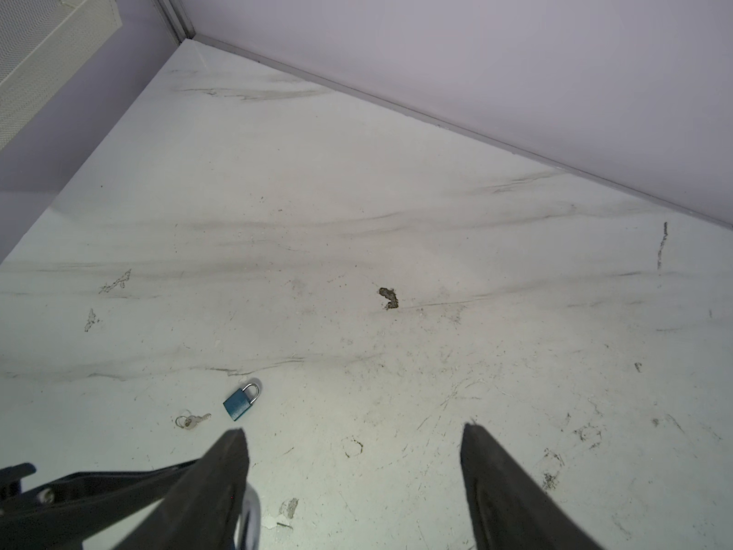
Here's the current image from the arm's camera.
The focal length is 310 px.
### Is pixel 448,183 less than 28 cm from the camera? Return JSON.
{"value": false}

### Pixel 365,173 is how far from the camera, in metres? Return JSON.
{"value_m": 0.463}

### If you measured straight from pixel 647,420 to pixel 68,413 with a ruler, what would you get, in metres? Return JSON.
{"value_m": 0.677}

